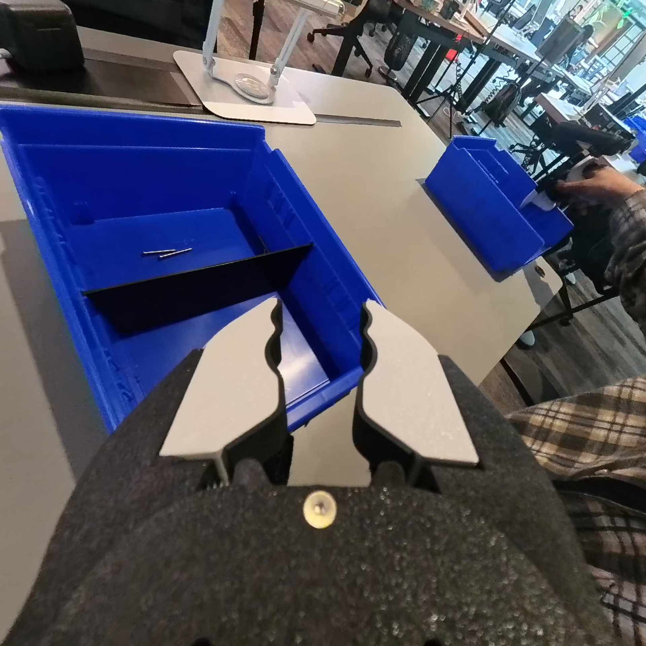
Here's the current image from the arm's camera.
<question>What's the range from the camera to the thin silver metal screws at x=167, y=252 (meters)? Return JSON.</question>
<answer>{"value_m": 0.297}</answer>
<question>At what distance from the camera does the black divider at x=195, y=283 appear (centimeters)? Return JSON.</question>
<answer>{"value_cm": 23.5}</answer>
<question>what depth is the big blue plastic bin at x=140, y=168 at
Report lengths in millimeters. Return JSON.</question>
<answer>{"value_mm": 264}</answer>
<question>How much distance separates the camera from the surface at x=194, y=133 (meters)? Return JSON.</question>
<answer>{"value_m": 0.266}</answer>
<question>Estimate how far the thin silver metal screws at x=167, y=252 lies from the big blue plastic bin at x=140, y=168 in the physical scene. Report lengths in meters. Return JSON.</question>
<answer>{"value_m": 0.081}</answer>
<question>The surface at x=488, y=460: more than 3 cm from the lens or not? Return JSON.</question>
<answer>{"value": true}</answer>
